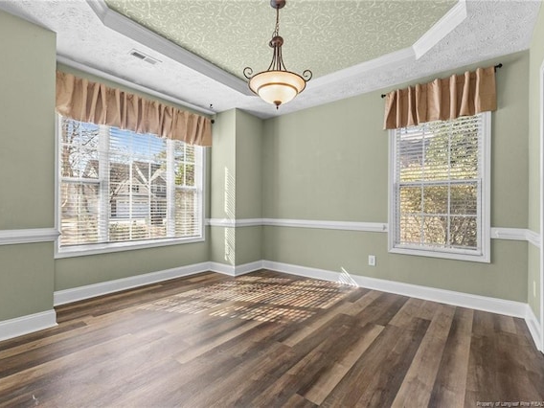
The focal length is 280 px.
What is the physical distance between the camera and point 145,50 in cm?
289

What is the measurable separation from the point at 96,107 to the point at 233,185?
2083 mm

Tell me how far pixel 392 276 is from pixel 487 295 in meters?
0.98

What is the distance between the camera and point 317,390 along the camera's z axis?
67.8 inches

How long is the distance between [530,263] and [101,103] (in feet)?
16.1

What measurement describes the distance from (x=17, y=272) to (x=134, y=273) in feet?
4.82

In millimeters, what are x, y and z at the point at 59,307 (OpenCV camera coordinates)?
(-2273, 1112, 3004)

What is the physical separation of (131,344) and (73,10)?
2790mm

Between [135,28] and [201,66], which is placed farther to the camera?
[201,66]

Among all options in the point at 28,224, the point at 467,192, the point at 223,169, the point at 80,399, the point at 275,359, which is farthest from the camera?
the point at 223,169

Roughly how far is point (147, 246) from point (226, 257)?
49.1 inches

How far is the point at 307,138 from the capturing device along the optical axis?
449 centimetres

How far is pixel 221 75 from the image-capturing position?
11.7 ft

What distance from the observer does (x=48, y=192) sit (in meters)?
2.59

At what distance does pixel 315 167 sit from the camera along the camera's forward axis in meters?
4.40

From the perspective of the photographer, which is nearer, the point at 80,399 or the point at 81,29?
the point at 80,399

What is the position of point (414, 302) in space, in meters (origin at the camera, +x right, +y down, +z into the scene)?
(1.66, 1.14, 3.26)

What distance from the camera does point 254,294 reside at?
3.55 metres

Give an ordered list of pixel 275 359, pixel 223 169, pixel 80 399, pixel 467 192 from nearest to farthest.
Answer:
pixel 80 399 < pixel 275 359 < pixel 467 192 < pixel 223 169

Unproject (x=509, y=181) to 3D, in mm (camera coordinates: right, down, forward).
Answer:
(2455, -234, 2891)

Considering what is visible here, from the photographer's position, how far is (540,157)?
223 cm

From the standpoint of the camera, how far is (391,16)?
2.52m

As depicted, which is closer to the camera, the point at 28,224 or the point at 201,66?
the point at 28,224
